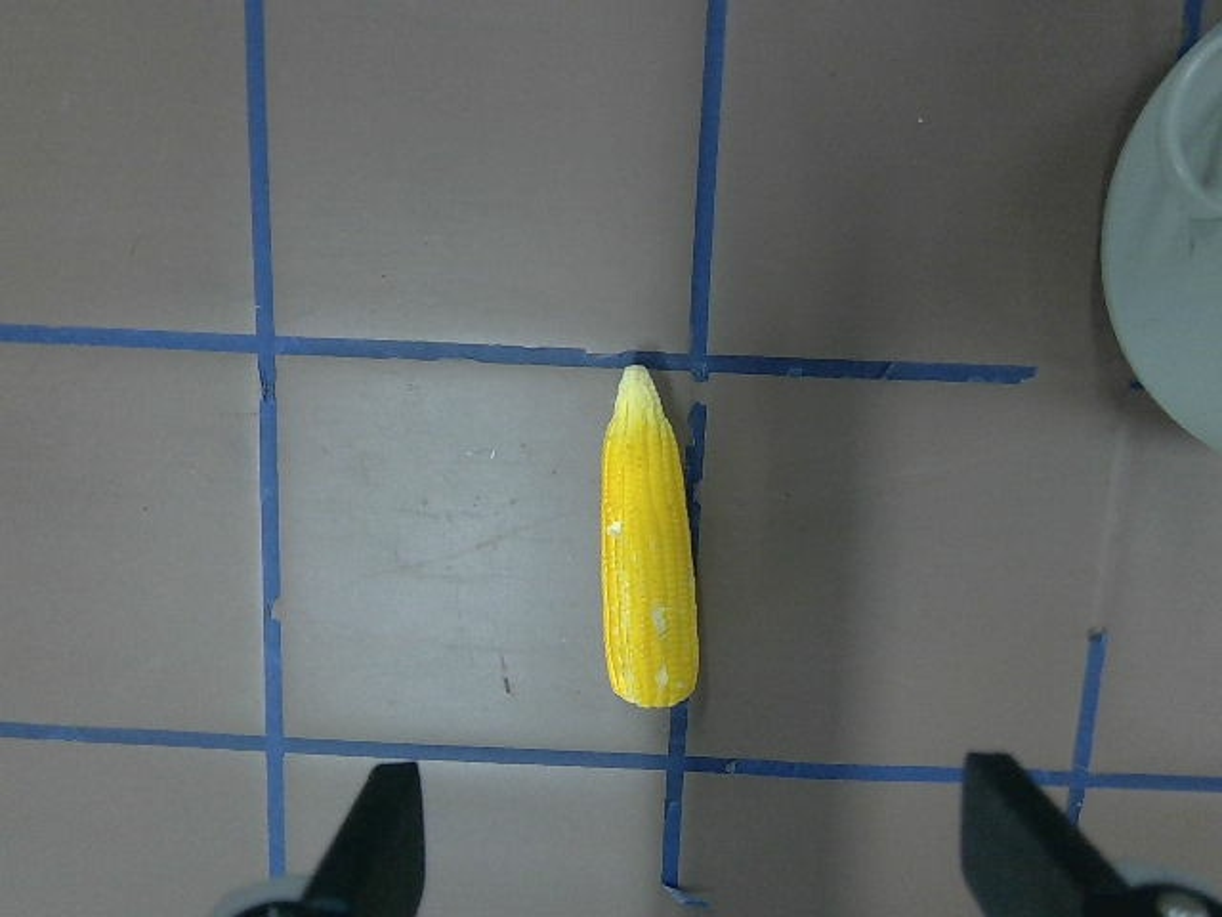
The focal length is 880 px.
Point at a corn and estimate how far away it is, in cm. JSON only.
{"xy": [646, 539], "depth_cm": 45.5}
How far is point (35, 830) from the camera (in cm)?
54.3
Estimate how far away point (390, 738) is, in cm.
52.9
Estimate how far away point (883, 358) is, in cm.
48.4
